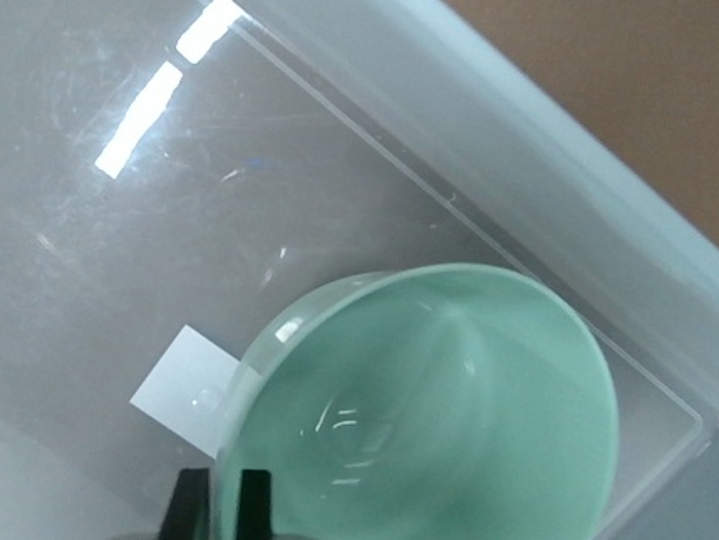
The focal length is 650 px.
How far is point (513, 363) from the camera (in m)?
0.204
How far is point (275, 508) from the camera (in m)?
0.217
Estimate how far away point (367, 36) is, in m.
0.157
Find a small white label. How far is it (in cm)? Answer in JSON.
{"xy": [183, 393], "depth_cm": 22.3}
